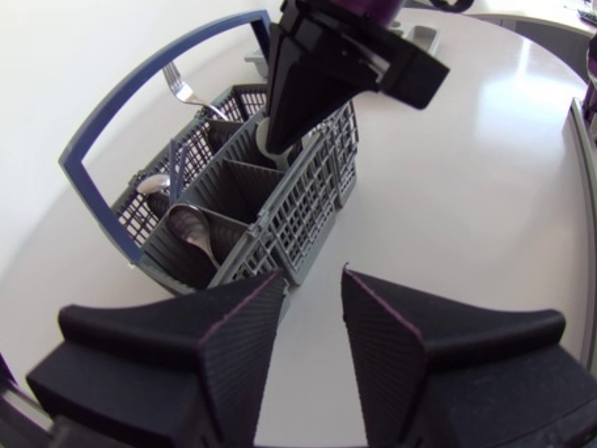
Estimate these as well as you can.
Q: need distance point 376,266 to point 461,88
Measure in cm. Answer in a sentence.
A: The Euclidean distance from point 376,266 to point 461,88 measures 36.4 cm.
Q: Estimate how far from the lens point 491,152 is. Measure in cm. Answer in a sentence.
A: The depth at point 491,152 is 31.8 cm.
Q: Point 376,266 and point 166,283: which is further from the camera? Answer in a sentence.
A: Seen from the camera, of point 376,266 and point 166,283 the further one is point 376,266.
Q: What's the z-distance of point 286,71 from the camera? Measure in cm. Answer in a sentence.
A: The distance from the camera to point 286,71 is 13.4 cm.
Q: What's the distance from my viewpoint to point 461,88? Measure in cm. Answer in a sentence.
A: Relative to the camera, point 461,88 sits at a depth of 41.1 cm.
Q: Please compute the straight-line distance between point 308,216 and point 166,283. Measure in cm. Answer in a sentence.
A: Point 166,283 lies at a distance from point 308,216 of about 12.5 cm.
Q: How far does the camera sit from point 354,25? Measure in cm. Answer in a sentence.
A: As far as I can tell, point 354,25 is 10.2 cm from the camera.
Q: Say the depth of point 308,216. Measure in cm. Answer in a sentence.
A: From the lens, point 308,216 is about 24.7 cm away.
